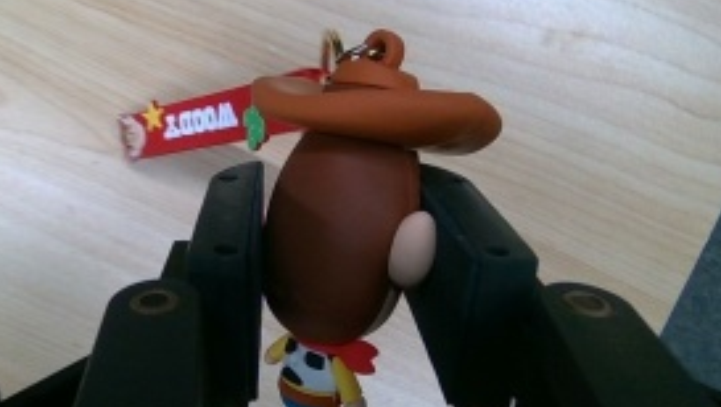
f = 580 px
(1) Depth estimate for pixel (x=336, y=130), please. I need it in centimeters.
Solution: 8.8
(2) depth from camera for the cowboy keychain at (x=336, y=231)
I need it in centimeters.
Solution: 9.0
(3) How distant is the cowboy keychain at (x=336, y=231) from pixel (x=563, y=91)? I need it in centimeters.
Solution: 17.0
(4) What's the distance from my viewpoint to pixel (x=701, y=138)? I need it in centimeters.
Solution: 23.9
